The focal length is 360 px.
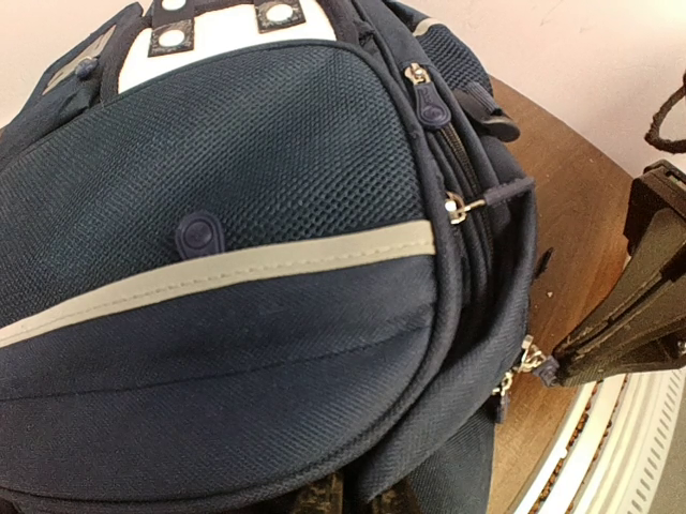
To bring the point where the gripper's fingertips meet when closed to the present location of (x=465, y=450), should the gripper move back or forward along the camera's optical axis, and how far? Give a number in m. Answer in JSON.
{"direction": "forward", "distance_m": 0.023}

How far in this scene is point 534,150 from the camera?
440 millimetres

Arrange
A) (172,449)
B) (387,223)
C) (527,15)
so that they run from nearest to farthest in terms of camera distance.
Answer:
(172,449)
(387,223)
(527,15)

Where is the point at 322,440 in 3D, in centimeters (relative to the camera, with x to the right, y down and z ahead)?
(-0.6, 3.7, 7.0)

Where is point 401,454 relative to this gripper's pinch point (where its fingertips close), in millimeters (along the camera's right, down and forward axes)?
(10, -11, -19)

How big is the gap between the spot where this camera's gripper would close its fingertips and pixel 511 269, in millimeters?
73

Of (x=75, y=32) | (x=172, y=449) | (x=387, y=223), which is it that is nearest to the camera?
(x=172, y=449)

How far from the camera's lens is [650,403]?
242 mm

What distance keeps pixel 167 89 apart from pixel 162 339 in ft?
0.309

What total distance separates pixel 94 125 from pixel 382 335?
5.34 inches

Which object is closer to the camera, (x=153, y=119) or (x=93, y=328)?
(x=93, y=328)

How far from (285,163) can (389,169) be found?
3.0cm

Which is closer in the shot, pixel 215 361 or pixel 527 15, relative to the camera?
pixel 215 361

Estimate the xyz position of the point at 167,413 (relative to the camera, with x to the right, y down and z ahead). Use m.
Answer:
(-0.045, 0.035, 0.075)

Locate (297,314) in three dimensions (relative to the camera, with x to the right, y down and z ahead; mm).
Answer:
(-13, 11, 82)

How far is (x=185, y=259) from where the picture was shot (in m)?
0.086

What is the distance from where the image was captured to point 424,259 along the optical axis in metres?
0.089

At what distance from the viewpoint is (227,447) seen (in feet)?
0.230

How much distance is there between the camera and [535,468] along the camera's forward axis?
20.6 cm

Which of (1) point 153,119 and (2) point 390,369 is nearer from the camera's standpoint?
(2) point 390,369

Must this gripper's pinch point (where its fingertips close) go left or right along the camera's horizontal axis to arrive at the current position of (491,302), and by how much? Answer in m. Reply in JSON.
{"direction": "right", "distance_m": 0.041}

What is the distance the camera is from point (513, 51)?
1.848 feet

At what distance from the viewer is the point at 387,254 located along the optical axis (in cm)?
8.8

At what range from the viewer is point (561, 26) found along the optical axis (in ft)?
1.529

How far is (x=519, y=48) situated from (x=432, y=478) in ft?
2.378

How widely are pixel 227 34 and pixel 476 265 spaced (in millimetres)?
163
